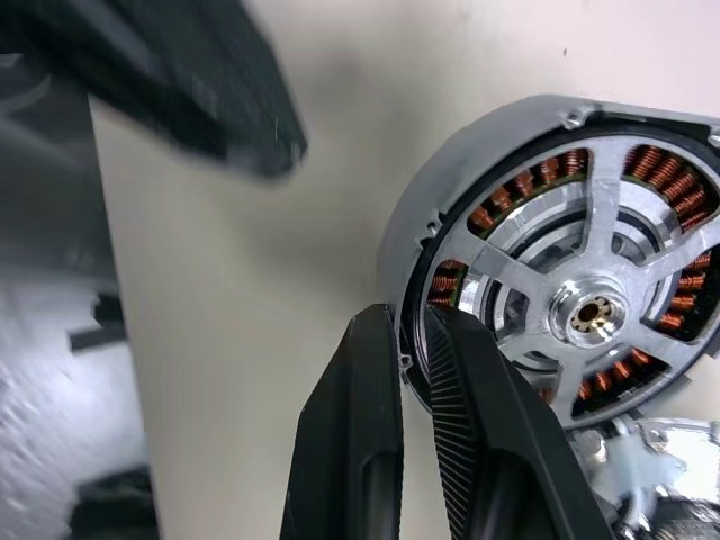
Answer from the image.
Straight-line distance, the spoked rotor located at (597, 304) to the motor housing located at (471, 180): 3.9 cm.
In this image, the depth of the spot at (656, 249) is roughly 9.8 cm.
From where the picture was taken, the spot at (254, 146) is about 7.3 cm away.
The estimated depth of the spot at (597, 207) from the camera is 8.9 cm.
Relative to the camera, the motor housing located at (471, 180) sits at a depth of 8.6 cm.
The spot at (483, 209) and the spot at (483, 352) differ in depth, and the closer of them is the spot at (483, 352).
